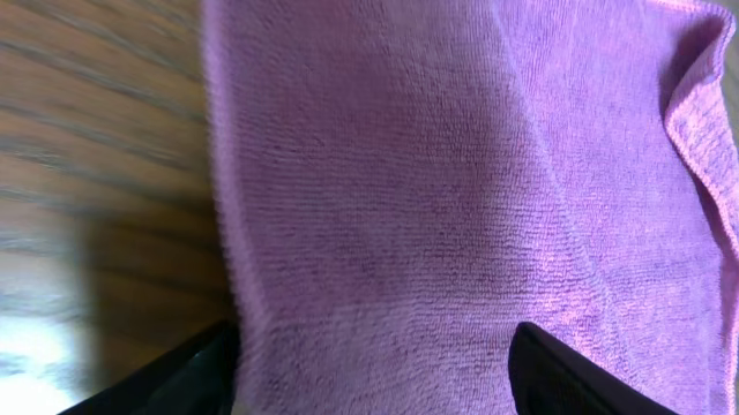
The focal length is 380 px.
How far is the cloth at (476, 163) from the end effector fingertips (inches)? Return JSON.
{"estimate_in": 2.8}
